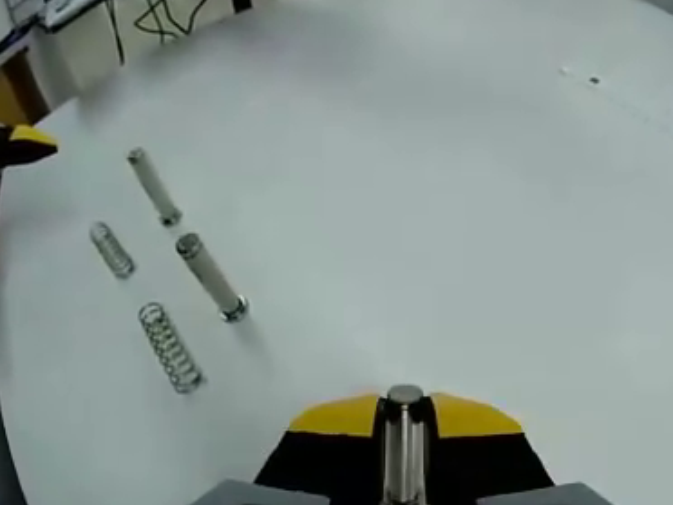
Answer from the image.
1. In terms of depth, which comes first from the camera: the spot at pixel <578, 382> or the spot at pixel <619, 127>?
The spot at pixel <578, 382>.
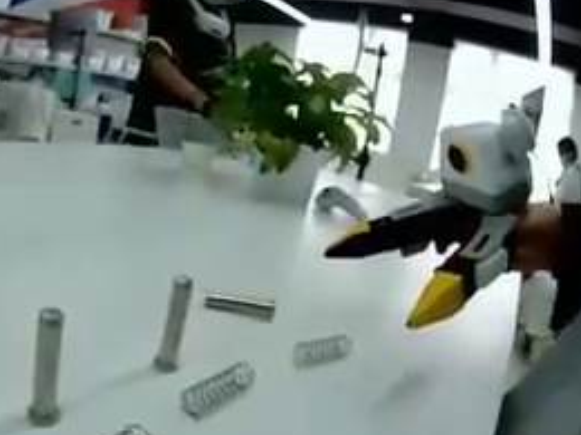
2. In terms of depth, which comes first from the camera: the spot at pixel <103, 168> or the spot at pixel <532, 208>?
The spot at pixel <532, 208>.
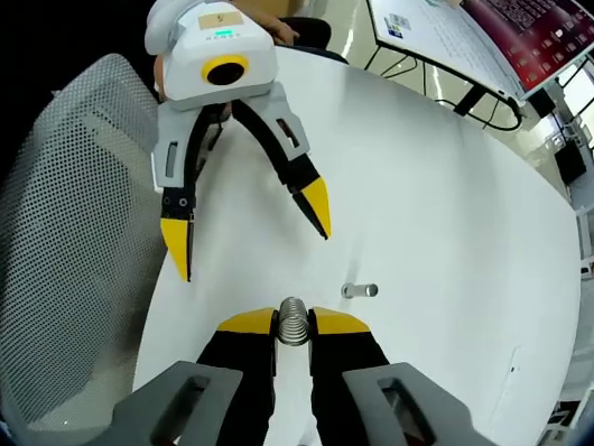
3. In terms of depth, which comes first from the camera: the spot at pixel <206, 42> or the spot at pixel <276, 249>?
The spot at pixel <206, 42>.
